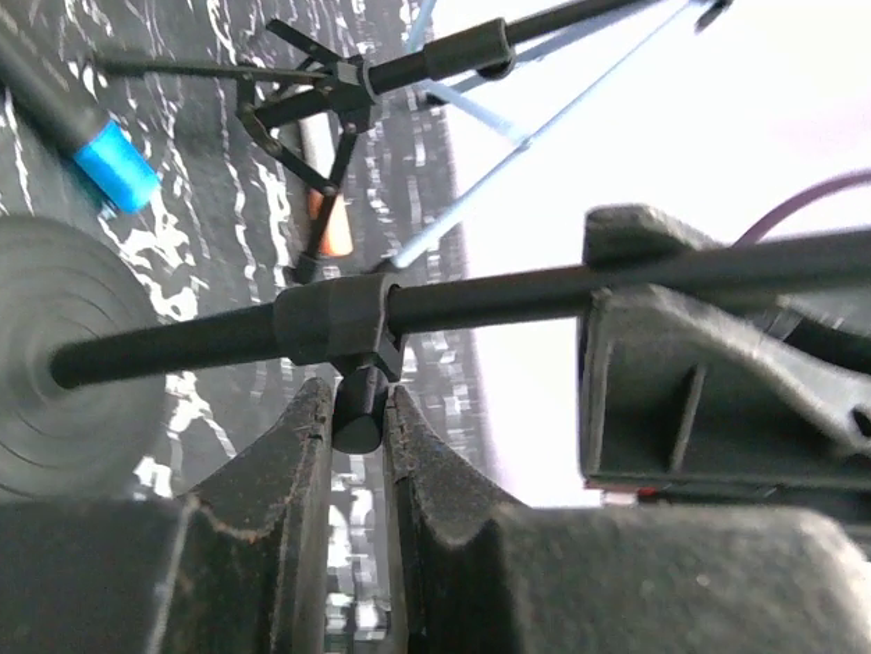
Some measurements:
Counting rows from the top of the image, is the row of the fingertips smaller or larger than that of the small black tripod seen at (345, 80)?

Larger.

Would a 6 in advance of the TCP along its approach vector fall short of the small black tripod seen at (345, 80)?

Yes.

